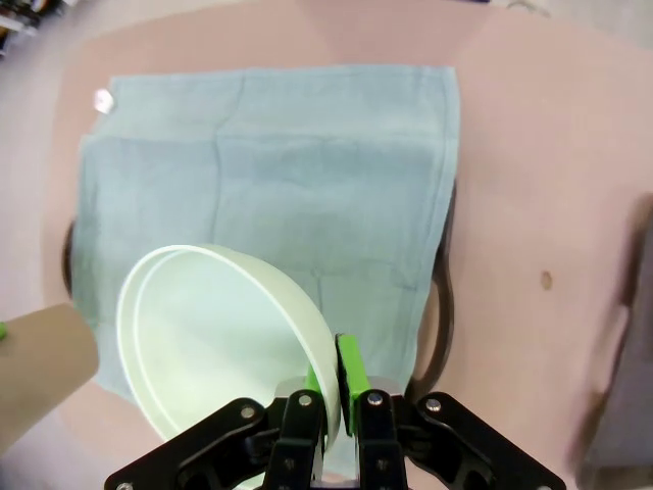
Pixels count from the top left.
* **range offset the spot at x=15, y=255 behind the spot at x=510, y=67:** 17.5 cm
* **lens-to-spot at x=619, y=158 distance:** 24.7 cm
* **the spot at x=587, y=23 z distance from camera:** 23.9 cm
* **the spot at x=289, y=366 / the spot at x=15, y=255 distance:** 56.0 cm
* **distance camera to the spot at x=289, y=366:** 16.6 cm
